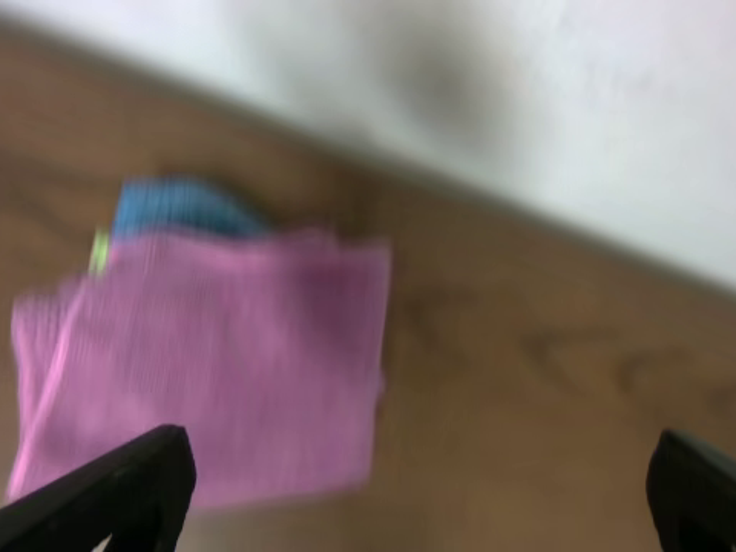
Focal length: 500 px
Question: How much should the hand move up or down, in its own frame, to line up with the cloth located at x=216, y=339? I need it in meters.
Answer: You'd move 0.069 meters down.

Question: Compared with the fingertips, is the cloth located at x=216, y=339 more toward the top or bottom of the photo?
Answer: The cloth located at x=216, y=339 is nearer the top of the photo than the fingertips.

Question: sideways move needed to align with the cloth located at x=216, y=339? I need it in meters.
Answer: Just about 0.102 meters left.

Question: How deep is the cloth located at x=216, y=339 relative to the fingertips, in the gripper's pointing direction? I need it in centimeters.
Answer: Roughly 14.4 centimeters.

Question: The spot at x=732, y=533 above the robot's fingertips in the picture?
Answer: No.

